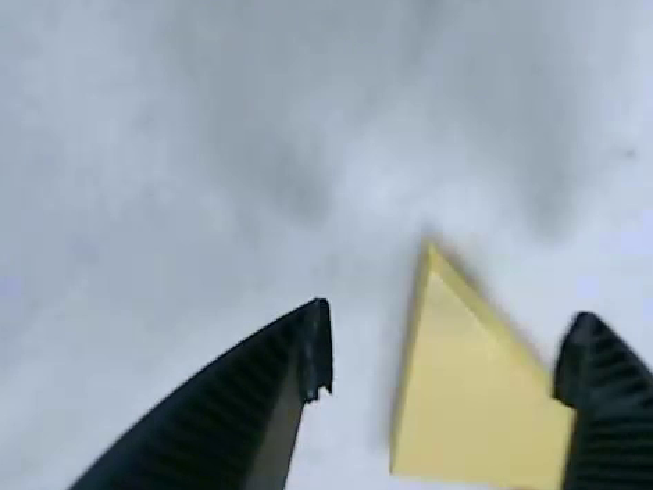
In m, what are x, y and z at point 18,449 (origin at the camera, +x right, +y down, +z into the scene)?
(-0.089, 0.059, 0.187)

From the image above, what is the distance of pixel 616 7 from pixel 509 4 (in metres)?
0.021

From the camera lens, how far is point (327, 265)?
0.151 metres

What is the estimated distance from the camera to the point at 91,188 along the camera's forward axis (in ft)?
0.495

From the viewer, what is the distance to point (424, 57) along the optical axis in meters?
0.128

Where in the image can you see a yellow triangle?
(473, 400)

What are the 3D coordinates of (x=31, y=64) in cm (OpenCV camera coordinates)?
(-6.3, -3.9, 14.1)

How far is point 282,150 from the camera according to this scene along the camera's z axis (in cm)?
14.1

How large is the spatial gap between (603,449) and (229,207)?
0.095 meters

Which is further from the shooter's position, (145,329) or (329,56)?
(145,329)

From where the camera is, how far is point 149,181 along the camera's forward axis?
0.490ft

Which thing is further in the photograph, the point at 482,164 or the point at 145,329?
the point at 145,329

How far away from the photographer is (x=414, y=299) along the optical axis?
153mm

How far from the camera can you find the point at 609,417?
0.311 feet

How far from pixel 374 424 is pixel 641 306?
7.6 cm

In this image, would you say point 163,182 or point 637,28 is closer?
point 637,28

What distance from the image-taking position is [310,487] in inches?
7.17

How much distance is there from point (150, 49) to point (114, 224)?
0.042 metres
